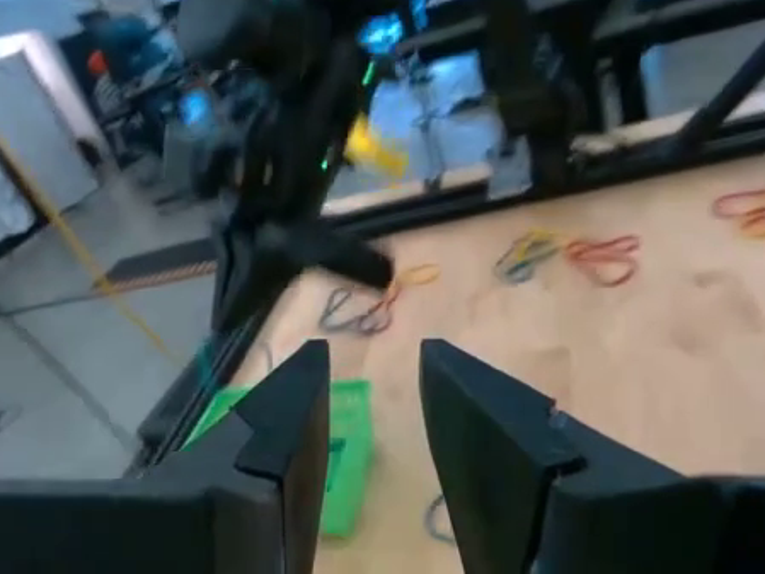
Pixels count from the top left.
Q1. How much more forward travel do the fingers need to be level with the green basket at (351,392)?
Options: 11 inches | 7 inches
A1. 11 inches

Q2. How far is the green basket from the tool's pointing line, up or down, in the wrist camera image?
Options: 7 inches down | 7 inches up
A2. 7 inches down

